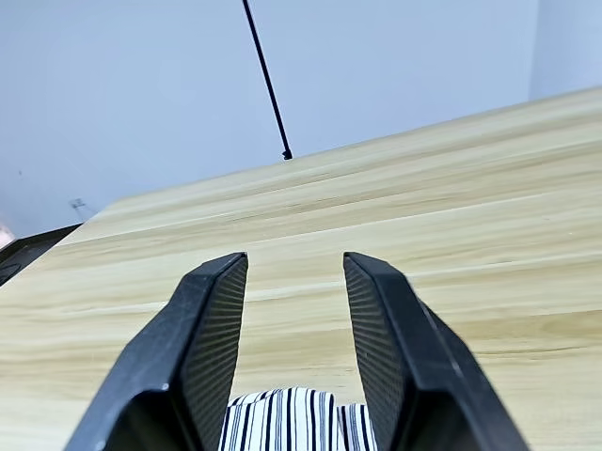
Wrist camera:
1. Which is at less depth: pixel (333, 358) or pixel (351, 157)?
pixel (333, 358)
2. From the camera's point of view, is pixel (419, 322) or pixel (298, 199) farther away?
pixel (298, 199)
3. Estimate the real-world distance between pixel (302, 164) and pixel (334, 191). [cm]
22 cm
